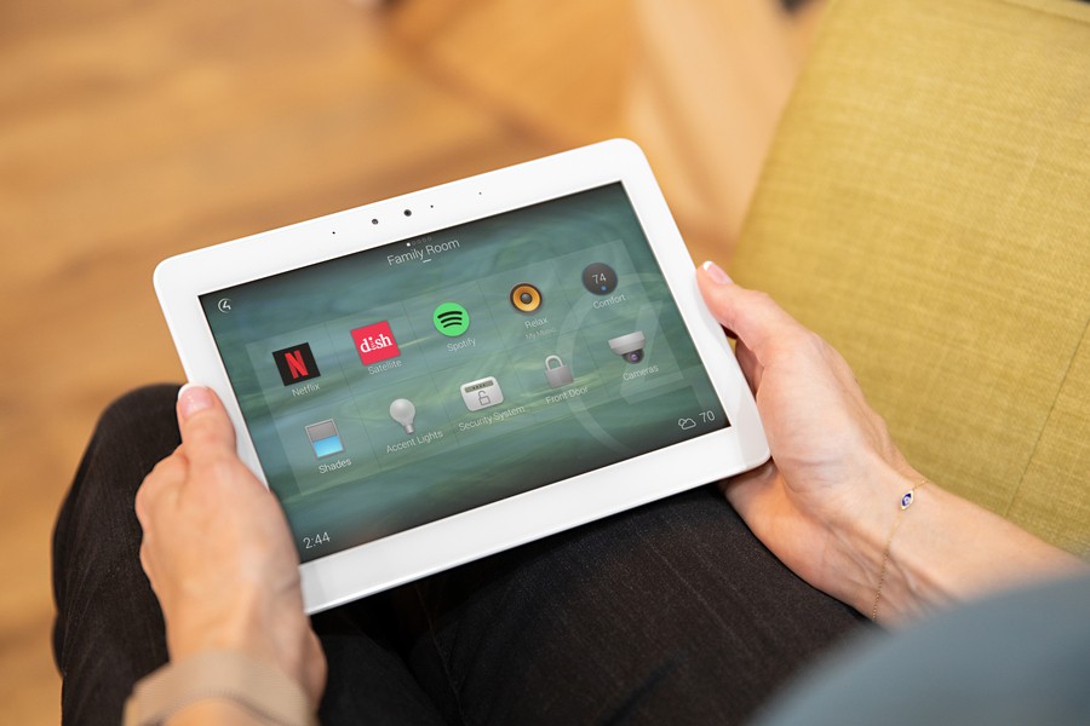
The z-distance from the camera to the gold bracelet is 0.654 m.
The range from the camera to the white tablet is 0.664 m.
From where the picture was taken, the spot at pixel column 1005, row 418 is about 0.710 m away.
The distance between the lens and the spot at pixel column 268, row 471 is 0.635 m.
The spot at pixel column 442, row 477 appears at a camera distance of 0.648 m.
